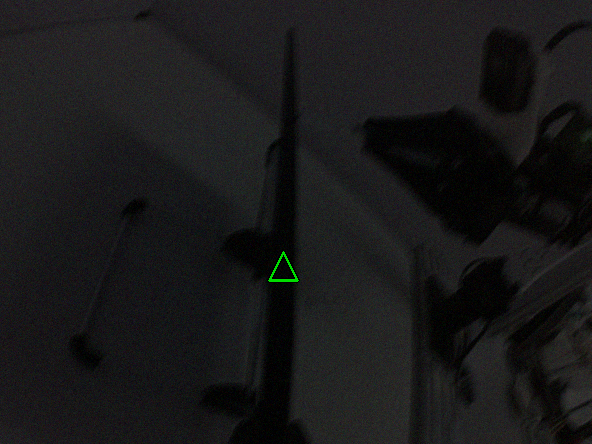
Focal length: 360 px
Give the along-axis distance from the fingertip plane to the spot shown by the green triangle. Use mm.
In the gripper's forward direction, the gap from the tips to the spot shown by the green triangle measures 12 millimetres.
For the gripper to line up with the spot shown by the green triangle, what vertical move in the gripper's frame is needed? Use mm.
In the end effector's frame, the spot shown by the green triangle's up/down displacement from the approach line is 47 millimetres up.
